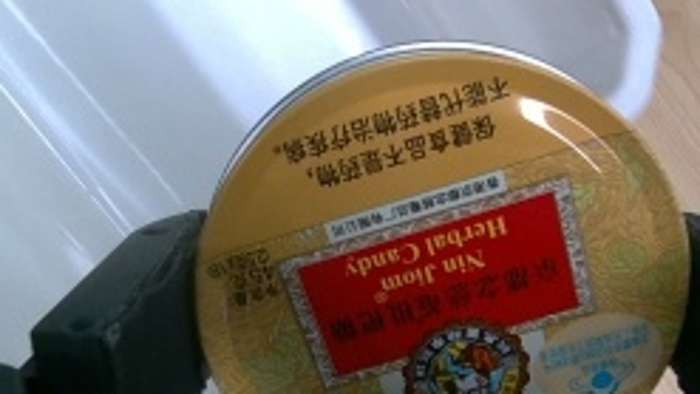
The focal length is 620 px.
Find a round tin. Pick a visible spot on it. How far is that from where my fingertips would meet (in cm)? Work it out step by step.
Where the fingertips would meet: at (432, 262), depth ≈ 11.2 cm
Round tin: at (446, 256), depth ≈ 7.3 cm
Ahead = object depth − fingertip depth = 7.3 − 11.2 = -3.9 cm
Right of the fingertips ≈ -0.1 cm
Down from the fingertips ≈ -0.4 cm
Distance = √(ahead² + right² + down²) = √((-3.9)² + (-0.1)² + (-0.4)²) = 3.9 cm
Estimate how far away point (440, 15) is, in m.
0.251
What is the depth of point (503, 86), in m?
0.069
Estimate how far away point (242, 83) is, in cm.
24.7
